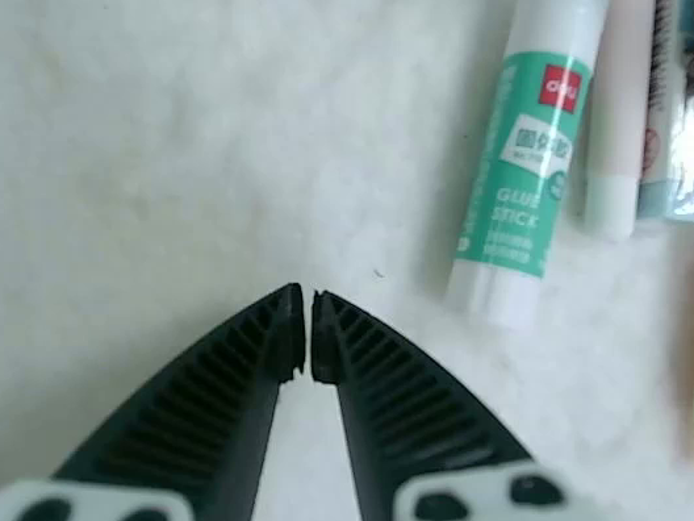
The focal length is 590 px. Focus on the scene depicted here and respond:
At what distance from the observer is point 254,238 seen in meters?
0.170

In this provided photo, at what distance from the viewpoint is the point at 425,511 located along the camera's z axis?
3.09 inches

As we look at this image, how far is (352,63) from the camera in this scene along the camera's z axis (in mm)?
172

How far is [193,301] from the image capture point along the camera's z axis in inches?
6.50

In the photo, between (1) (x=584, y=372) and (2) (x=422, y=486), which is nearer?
(2) (x=422, y=486)

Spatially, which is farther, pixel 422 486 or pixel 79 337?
pixel 79 337

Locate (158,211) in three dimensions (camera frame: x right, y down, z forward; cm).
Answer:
(-5.2, -1.4, 16.5)

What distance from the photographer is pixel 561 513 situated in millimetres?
77

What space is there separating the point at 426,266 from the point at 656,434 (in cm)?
9.7

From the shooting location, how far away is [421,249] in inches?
7.00

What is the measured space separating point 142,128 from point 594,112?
5.47 inches

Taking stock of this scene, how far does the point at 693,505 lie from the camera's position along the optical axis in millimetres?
197

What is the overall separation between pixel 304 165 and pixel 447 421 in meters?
0.097

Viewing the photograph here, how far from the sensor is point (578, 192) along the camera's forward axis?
0.195m

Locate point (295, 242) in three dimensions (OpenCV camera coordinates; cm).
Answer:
(-1.5, -0.5, 17.2)

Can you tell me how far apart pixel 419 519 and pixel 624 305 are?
0.478 ft

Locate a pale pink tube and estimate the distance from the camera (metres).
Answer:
(615,98), 0.184 metres
